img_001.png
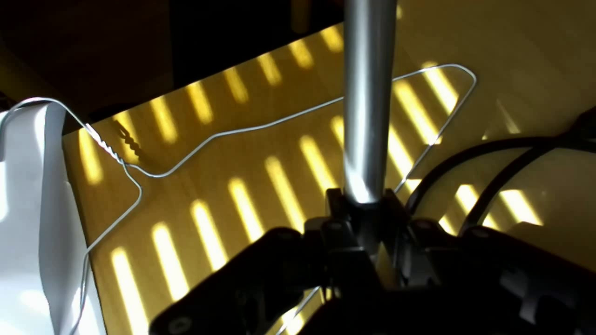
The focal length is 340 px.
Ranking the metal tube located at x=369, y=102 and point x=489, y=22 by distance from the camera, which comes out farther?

point x=489, y=22

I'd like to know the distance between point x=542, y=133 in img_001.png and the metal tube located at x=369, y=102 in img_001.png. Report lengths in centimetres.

~19.3 cm

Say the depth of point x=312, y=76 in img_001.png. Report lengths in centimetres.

~25.9 cm

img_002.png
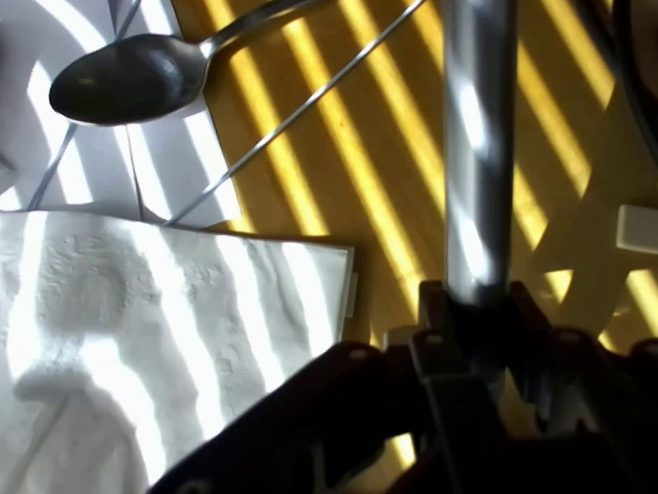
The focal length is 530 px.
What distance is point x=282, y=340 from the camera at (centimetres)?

~21.1 cm

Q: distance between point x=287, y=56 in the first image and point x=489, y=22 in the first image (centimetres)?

~16.7 cm

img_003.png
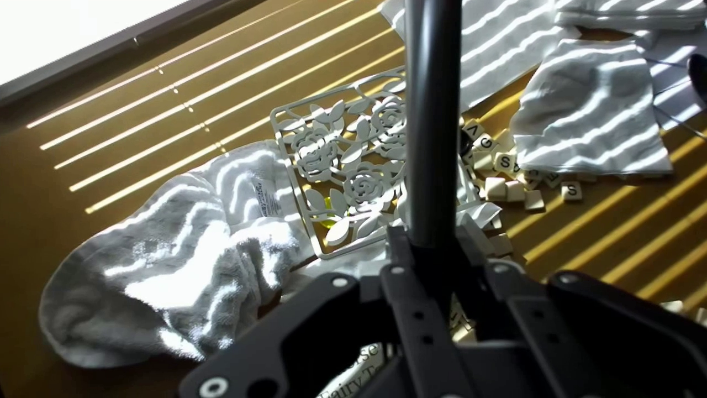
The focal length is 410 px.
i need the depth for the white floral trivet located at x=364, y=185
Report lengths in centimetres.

~37.4 cm

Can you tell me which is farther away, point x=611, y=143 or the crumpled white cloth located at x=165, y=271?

point x=611, y=143

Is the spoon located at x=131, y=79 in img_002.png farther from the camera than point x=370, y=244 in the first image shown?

yes

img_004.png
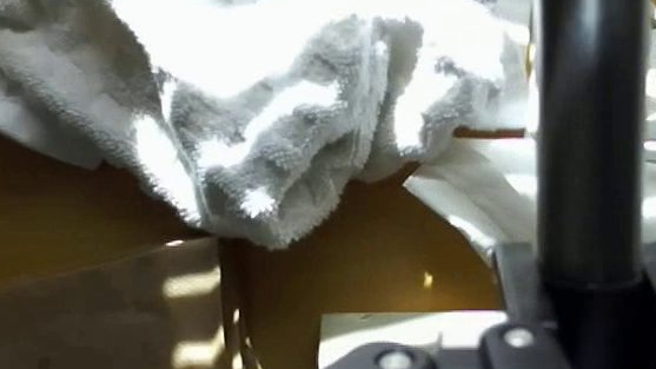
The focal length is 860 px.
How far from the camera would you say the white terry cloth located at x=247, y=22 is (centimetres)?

~31.1 cm

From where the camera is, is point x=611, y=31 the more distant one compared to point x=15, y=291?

no

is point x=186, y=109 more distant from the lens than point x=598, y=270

yes

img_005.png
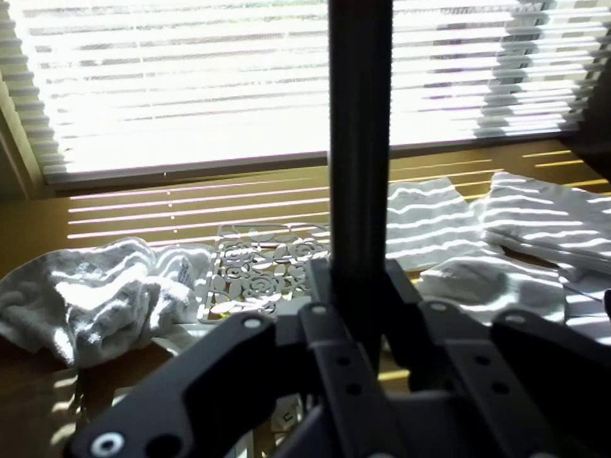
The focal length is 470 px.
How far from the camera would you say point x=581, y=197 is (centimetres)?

~66.1 cm

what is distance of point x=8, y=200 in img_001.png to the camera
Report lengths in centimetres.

~20.7 cm

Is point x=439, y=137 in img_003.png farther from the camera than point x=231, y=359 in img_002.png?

no

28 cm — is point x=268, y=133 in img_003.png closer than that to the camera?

no

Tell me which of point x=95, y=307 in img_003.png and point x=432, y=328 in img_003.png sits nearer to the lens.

point x=432, y=328 in img_003.png

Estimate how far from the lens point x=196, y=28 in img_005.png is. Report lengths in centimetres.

~63.5 cm

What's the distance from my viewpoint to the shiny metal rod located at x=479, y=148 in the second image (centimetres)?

~12.7 cm

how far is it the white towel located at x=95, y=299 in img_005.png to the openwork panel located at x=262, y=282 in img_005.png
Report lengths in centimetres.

~17.3 cm

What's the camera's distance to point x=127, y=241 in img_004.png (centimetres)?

~34.5 cm

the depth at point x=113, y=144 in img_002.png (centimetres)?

~24.5 cm

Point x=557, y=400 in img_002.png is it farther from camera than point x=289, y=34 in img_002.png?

no

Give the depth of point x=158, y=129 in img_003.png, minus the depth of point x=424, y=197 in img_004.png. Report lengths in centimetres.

11.5 cm

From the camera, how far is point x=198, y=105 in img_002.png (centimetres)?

~24.4 cm

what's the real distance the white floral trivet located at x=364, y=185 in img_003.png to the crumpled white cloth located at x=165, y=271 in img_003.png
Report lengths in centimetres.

~18.3 cm

